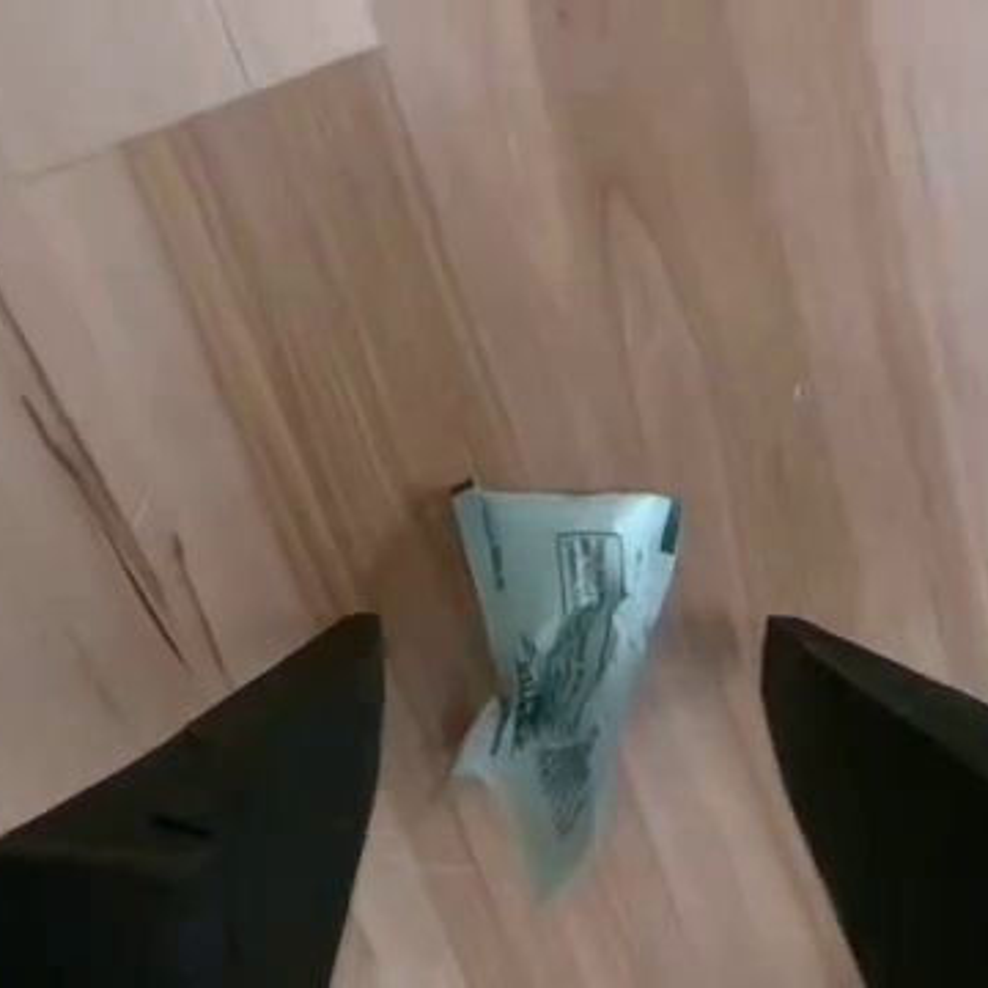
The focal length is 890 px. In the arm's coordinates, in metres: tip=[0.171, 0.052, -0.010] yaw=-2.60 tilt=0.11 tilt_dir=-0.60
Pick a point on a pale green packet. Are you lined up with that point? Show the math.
Pale green packet: at (569, 550)
Going straight down, the gripper lands at: (584, 619)
Offset right in the picture ≈ -0.002 m
Offset up in the picture ≈ 0.009 m
Picture right, in the arm's axes = (cos(yaw), sin(yaw)) = (cos(-2.60), sin(-2.60)) = (-0.857, -0.516)
Picture up, in the arm's axes = (-sin(yaw), cos(yaw)) = (0.516, -0.857)
Move = offset right * picture right + offset up * picture up = -0.002 * (-0.857, -0.516) + 0.009 * (0.516, -0.857) = (0.006, -0.007) m
Goal = tip + move = (0.171, 0.052) + (0.006, -0.007) = (0.177, 0.045) m
Length of the move = sqrt(0.006^2 + (-0.007)^2) = 0.009 m
Lined up (within 0.02 m)? 0.009 < 0.02, so yes
